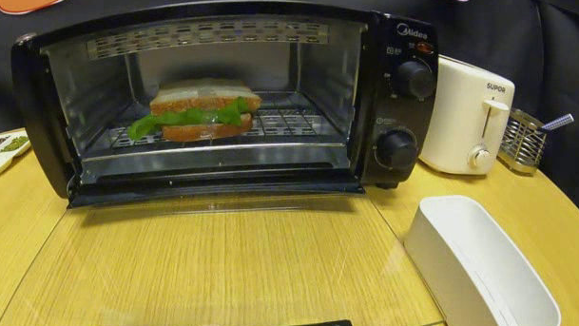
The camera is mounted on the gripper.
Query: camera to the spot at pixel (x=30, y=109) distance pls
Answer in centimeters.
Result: 18.2
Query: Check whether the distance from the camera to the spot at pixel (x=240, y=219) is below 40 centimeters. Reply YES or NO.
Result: YES
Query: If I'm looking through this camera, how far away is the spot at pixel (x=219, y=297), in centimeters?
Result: 17.4
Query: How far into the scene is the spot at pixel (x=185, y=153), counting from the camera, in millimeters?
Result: 258
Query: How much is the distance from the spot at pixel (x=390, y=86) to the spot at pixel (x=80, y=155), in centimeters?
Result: 27.5
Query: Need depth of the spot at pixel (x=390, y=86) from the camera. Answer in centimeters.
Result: 22.7
